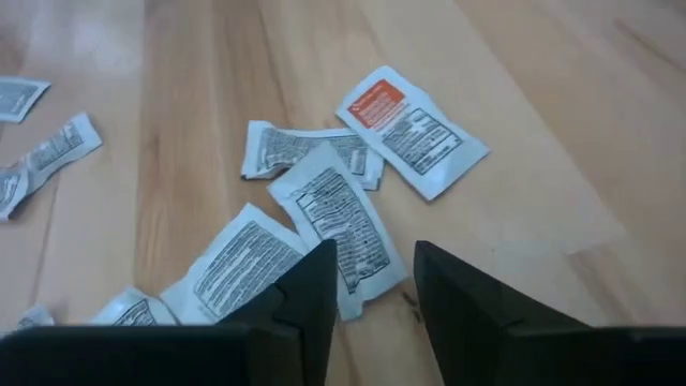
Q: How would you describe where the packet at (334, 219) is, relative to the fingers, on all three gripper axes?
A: The packet at (334, 219) is 14 mm left, 1 mm up and 24 mm forward.
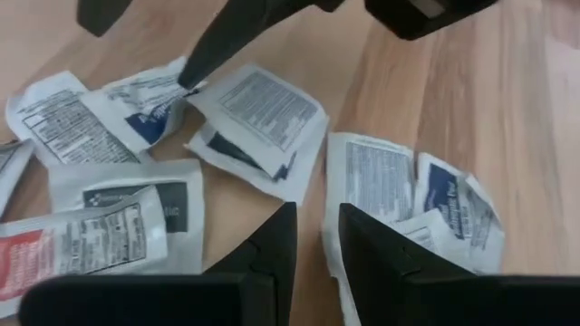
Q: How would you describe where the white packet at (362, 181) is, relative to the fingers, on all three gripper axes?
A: The white packet at (362, 181) is 22 mm right, 2 mm up and 26 mm forward.
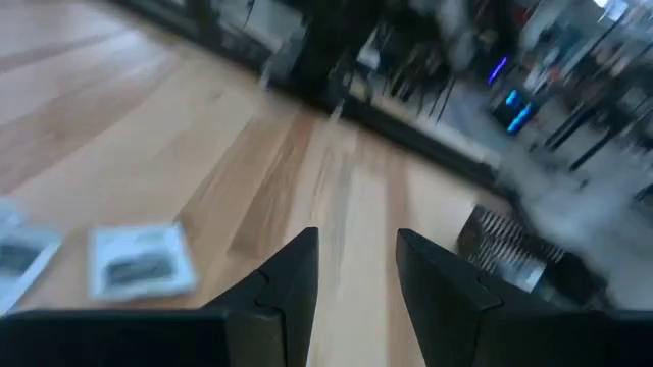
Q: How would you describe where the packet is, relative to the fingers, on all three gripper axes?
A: The packet is 123 mm left, 58 mm down and 76 mm forward.
